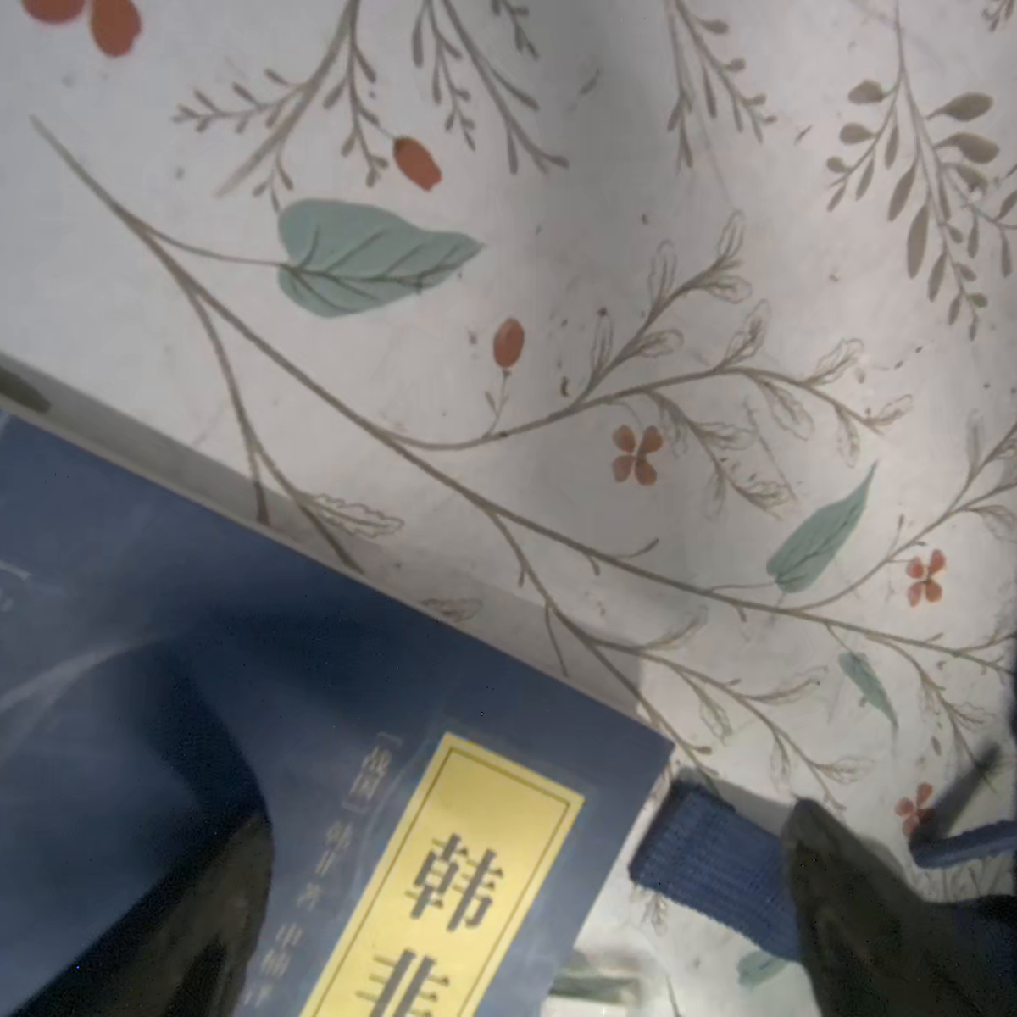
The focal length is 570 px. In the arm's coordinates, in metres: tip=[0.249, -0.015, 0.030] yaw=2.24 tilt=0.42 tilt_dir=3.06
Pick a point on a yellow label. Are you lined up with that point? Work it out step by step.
Yellow label: at (485, 824)
Spot straight below the gripper: (499, 794)
Gap right in the image ≈ -0.003 m
Gap up in the image ≈ -0.005 m
Image right, in the arm's axes = (cos(yaw), sin(yaw)) = (cos(2.24), sin(2.24)) = (-0.620, 0.784)
Image up, in the arm's axes = (-sin(yaw), cos(yaw)) = (-0.784, -0.620)
Move = gap right * image right + gap up * image up = -0.003 * (-0.620, 0.784) + (-0.005) * (-0.784, -0.620) = (0.006, 0.001) m
Goal = tip + move = (0.249, -0.015) + (0.006, 0.001) = (0.255, -0.014) m
Length of the move = sqrt(0.006^2 + 0.001^2) = 0.006 m
Lined up (within 0.02 m)? 0.006 < 0.02, so yes
